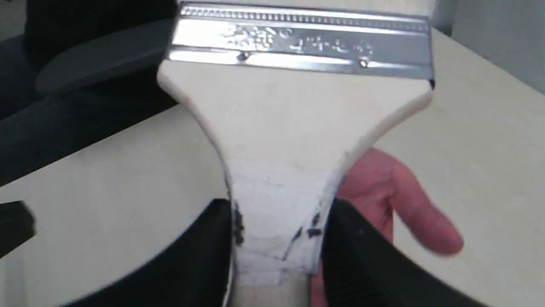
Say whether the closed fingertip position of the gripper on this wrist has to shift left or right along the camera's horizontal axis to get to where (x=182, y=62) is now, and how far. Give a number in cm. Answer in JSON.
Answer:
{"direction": "left", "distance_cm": 2.8}

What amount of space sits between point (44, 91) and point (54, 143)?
0.185m

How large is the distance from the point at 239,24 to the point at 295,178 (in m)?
0.048

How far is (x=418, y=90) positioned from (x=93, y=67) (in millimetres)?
440

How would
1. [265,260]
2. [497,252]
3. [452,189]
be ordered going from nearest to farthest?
[265,260], [497,252], [452,189]

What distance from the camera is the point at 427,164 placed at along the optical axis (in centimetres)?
44.9

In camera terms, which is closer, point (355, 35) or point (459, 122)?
point (355, 35)

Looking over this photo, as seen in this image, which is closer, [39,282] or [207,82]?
[207,82]

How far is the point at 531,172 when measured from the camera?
42.3 centimetres

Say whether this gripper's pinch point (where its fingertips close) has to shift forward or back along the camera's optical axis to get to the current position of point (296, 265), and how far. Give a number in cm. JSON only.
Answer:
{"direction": "back", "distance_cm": 2.7}

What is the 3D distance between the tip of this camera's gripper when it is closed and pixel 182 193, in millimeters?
378

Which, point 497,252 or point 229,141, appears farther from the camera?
point 497,252

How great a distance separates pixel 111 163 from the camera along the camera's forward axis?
1.743 feet

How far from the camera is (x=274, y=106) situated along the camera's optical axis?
0.104 metres

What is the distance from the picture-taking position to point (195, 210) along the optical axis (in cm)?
45.9

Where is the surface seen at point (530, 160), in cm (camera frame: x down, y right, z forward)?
(1.9, 29.1, 43.1)

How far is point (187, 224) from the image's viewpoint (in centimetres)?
45.0

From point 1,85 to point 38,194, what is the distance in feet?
0.994

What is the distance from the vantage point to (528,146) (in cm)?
44.5

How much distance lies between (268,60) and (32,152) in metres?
0.586

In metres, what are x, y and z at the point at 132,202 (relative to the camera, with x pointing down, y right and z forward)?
(0.074, -0.177, 0.483)

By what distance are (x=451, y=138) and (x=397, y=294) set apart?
17.67 inches

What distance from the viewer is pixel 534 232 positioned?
0.380 metres

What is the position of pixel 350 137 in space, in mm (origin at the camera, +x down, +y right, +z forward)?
(-2, 21, 101)

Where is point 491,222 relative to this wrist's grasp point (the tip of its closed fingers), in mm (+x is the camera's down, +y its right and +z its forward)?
(54, 222, 272)

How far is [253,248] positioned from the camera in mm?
94

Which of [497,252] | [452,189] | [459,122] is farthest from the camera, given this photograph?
[459,122]
